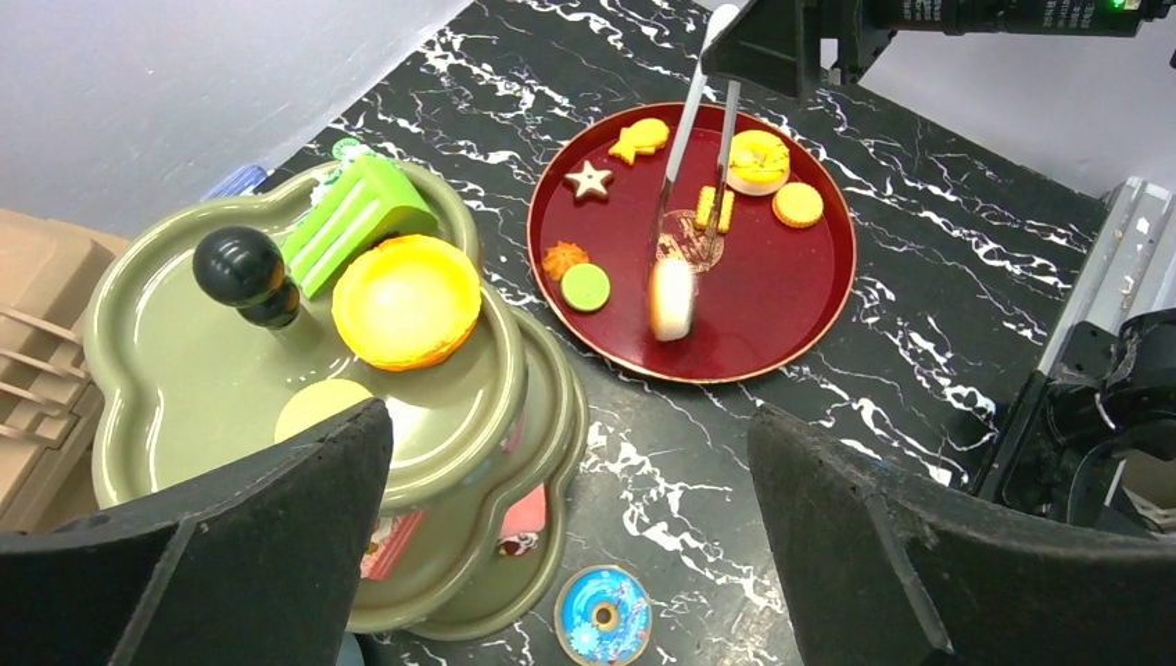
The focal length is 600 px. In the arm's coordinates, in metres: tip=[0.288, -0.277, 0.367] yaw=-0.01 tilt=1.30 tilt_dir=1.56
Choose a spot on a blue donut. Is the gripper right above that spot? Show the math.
Blue donut: pixel (602, 604)
Going straight down, the gripper lands at: (565, 546)
Gap right in the image ≈ 0.027 m
Gap up in the image ≈ -0.043 m
Image right, in the arm's axes = (cos(yaw), sin(yaw)) = (cos(-0.01), sin(-0.01)) = (1.000, -0.010)
Image up, in the arm's axes = (-sin(yaw), cos(yaw)) = (0.010, 1.000)
Move = gap right * image right + gap up * image up = 0.027 * (1.000, -0.010) + (-0.043) * (0.010, 1.000) = (0.027, -0.043) m
Target = tip + move = (0.288, -0.277) + (0.027, -0.043) = (0.315, -0.320) m
Length of the move = sqrt(0.027^2 + (-0.043)^2) = 0.051 m
Lined up (within 0.02 m)? 0.051 >= 0.02, so no
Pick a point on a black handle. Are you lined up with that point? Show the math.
Black handle: pixel (239, 267)
Going straight down, the gripper lands at: (565, 546)
Gap right in the image ≈ -0.115 m
Gap up in the image ≈ 0.061 m
Image right, in the arm's axes = (cos(yaw), sin(yaw)) = (cos(-0.01), sin(-0.01)) = (1.000, -0.010)
Image up, in the arm's axes = (-sin(yaw), cos(yaw)) = (0.010, 1.000)
Move = gap right * image right + gap up * image up = -0.115 * (1.000, -0.010) + 0.061 * (0.010, 1.000) = (-0.114, 0.062) m
Target = tip + move = (0.288, -0.277) + (-0.114, 0.062) = (0.174, -0.215) m
Length of the move = sqrt((-0.114)^2 + 0.062^2) = 0.130 m
Lined up (within 0.02 m)? 0.130 >= 0.02, so no
